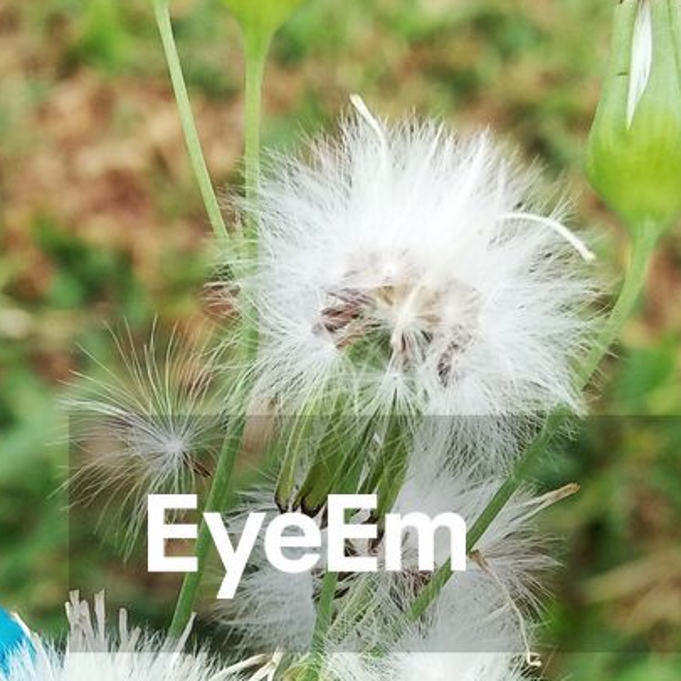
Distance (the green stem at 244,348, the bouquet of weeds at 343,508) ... 0.013m
